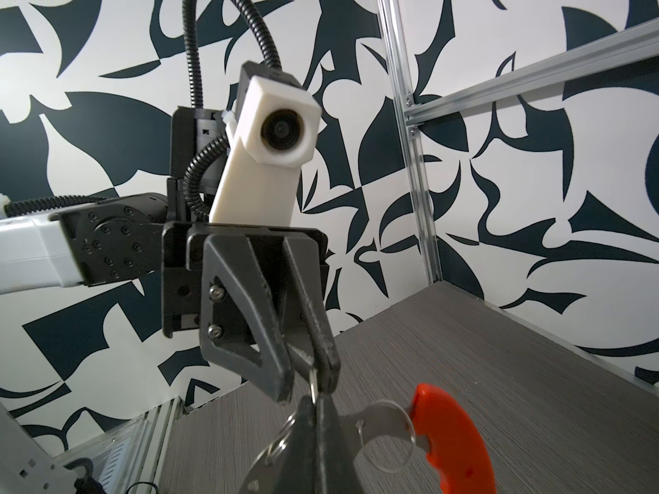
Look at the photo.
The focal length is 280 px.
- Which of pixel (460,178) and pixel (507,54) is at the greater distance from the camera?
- It's pixel (460,178).
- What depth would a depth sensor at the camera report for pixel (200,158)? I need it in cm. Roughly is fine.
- About 18 cm from the camera.
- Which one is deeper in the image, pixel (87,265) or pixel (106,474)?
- My answer is pixel (106,474).
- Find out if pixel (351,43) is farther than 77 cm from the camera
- Nope
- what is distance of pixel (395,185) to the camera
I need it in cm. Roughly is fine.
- 72 cm from the camera.
